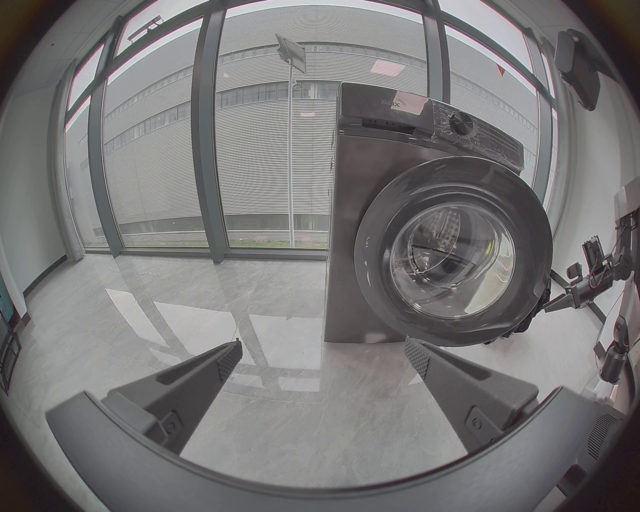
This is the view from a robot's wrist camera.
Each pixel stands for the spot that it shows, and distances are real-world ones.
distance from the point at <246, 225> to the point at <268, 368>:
984 mm
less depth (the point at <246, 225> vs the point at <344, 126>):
the point at <344, 126>
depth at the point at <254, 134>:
919 mm
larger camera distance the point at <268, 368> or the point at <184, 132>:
the point at <184, 132>
